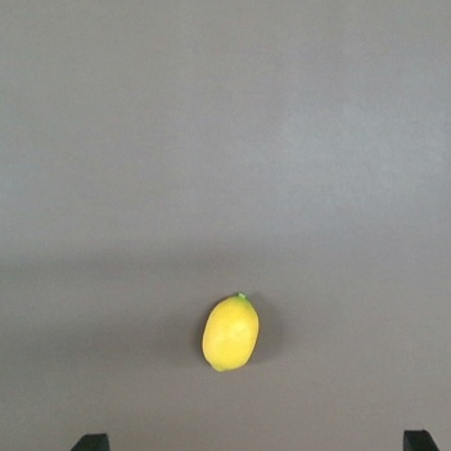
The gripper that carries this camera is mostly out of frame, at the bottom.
Check the distance from my fingertips to the lemon.
393 millimeters
